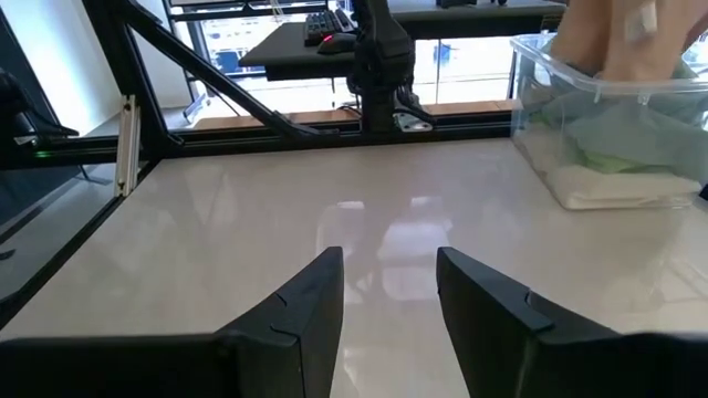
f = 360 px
- closer to viewer point (506, 187) vs point (493, 238): point (493, 238)
- point (670, 209) camera range (inches): 16
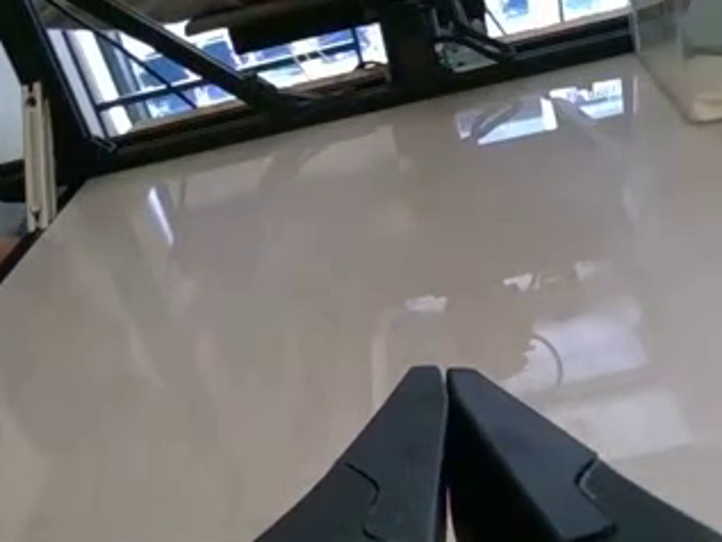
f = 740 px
- closer to viewer point (320, 176) vs point (625, 363): point (625, 363)
- point (126, 267) camera range (inches): 22
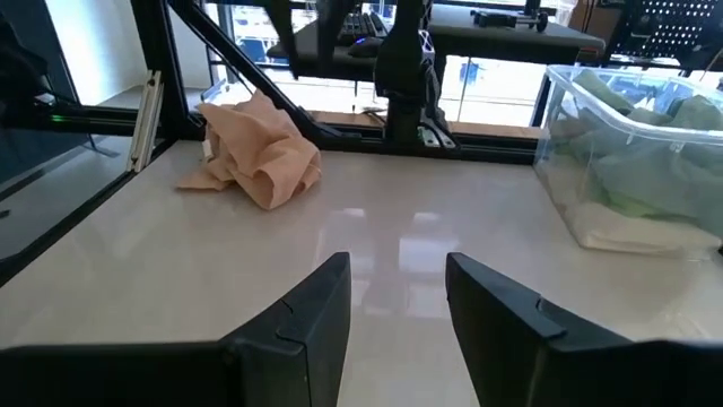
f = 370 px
- closer to viewer point (703, 26) vs point (216, 190): point (216, 190)
- point (119, 52) camera range (inches): 106
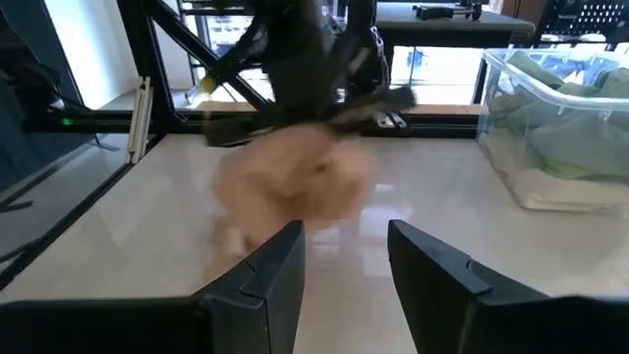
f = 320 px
- closer to viewer point (85, 68) vs point (66, 242): point (66, 242)
- point (169, 140) camera range (inches): 22
